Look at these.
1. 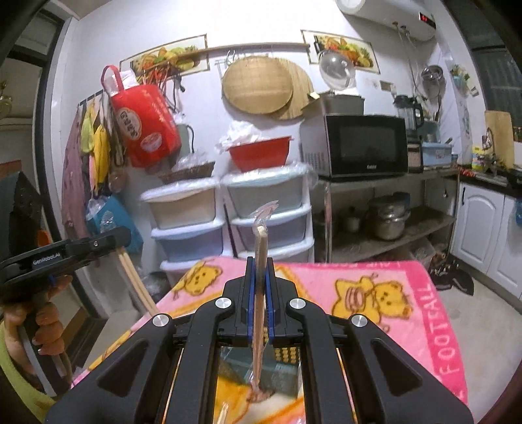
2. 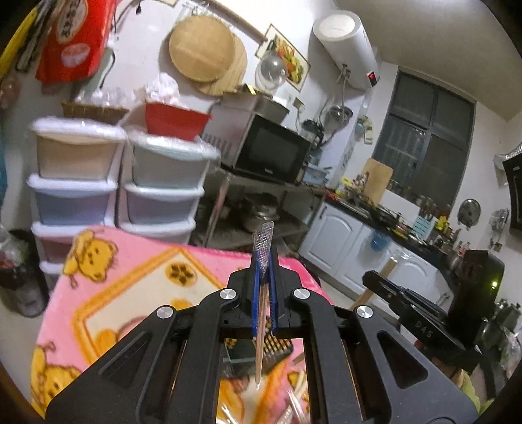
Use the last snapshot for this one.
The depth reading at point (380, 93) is 177.6 centimetres.
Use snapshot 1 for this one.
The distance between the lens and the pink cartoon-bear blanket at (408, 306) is 34.0 centimetres.
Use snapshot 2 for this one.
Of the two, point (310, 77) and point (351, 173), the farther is point (351, 173).
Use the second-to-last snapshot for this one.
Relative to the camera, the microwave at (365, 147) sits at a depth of 70.3 centimetres.
